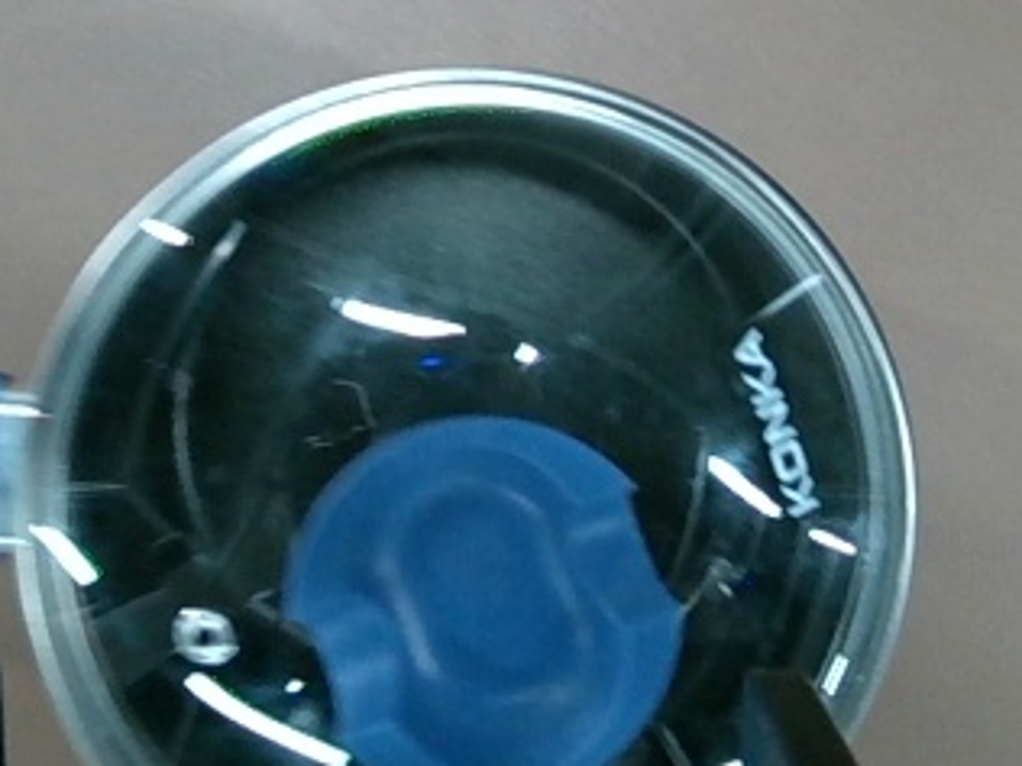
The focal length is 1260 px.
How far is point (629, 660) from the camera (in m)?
0.188
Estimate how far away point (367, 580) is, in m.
0.192
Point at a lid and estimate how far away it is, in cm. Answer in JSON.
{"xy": [470, 431], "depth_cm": 19.2}
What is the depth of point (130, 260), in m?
0.243
